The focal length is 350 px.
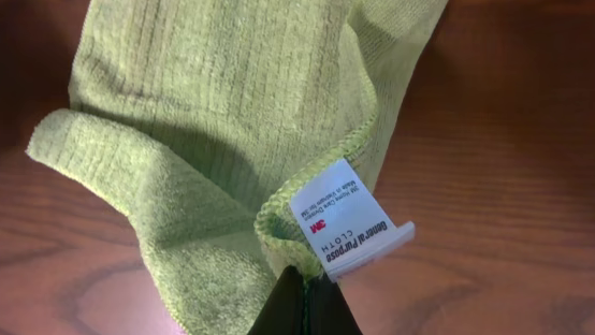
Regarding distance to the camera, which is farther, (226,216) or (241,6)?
(241,6)

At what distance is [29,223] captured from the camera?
9.98 inches

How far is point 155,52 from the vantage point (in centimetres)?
24.1

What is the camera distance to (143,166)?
0.708 feet

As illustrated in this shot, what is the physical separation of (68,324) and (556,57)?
1.226 ft

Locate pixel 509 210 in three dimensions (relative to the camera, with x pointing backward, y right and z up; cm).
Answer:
(-21.5, 13.3, -2.7)

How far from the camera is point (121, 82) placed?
9.55 inches

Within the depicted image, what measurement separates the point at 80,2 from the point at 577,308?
0.395m

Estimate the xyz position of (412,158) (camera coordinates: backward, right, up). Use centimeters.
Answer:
(-22.4, 7.5, 0.6)

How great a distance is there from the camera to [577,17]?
0.707 ft

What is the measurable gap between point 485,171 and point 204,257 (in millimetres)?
177

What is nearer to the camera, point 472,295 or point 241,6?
point 472,295

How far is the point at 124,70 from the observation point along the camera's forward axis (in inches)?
9.55

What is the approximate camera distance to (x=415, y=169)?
0.732 feet

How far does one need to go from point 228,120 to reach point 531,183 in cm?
19.7

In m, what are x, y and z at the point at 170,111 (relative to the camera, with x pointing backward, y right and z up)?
(-0.236, -0.085, 0.038)

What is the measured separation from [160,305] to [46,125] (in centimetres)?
14.1

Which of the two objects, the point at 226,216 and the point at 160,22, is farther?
the point at 160,22

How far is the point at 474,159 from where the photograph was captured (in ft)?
0.718

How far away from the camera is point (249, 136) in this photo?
22.7 centimetres

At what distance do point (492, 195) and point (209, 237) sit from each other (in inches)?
6.89
